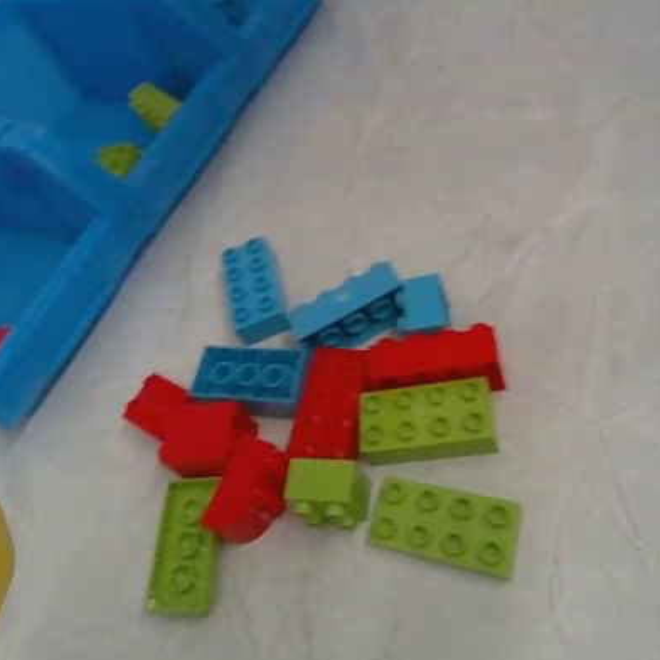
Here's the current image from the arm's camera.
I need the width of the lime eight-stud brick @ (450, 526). Approx. 1.2 inches
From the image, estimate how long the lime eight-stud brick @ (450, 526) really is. Approx. 2.5 inches
